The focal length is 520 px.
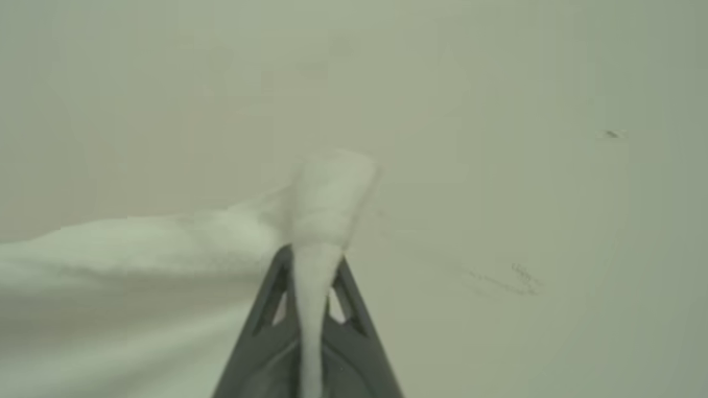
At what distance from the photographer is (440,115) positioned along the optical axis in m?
0.391

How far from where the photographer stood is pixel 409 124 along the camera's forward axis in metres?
0.395

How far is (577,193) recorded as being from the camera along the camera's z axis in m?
0.388

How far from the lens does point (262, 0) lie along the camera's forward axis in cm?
38.0

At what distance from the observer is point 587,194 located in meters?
0.388

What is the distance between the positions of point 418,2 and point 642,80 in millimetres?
178

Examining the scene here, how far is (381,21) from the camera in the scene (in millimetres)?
388

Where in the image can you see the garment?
(26, 351)

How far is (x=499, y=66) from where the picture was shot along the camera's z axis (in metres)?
0.393

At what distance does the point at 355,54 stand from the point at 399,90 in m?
0.041

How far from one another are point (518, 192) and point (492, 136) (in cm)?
4.7

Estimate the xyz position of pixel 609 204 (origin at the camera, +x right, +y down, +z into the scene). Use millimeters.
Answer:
(190, 4, 388)

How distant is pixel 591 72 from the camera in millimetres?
394

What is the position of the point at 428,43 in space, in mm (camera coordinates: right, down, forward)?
(55, -115, 390)

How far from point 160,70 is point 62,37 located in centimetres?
7.0
